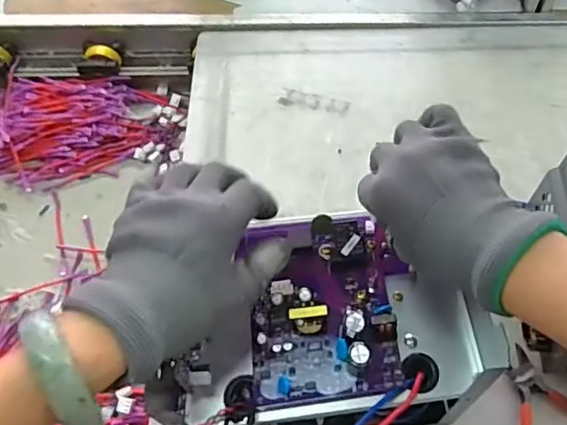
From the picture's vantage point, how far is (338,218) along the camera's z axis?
0.42m

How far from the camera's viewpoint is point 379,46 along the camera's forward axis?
71.9 cm

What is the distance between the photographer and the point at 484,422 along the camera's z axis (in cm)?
48.1

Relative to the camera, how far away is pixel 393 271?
0.42 meters

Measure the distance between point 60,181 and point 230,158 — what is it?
23.8 centimetres

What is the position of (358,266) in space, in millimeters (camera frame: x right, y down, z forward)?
(58, 39, 413)

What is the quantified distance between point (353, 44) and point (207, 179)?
43.7cm

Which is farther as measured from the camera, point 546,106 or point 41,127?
point 41,127

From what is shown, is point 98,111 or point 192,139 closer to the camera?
point 192,139

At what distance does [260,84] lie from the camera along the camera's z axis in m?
0.70

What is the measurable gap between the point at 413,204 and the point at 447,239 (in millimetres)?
29

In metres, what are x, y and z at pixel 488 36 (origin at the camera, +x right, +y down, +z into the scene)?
(0.290, -0.248, 0.721)

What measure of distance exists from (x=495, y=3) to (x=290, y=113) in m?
0.36

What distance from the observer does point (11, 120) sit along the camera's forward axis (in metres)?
0.75

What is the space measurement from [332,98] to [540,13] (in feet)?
1.14

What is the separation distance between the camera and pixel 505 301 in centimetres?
29.9

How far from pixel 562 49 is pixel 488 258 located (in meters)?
0.55

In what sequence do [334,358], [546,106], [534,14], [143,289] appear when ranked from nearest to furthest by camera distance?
[143,289], [334,358], [546,106], [534,14]

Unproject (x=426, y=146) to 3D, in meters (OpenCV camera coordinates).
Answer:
(0.091, -0.042, 0.337)

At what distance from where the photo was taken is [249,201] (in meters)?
0.36

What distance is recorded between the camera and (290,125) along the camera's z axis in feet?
2.19

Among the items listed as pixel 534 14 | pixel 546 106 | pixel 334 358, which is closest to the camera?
pixel 334 358

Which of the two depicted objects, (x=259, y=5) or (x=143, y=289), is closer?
(x=143, y=289)
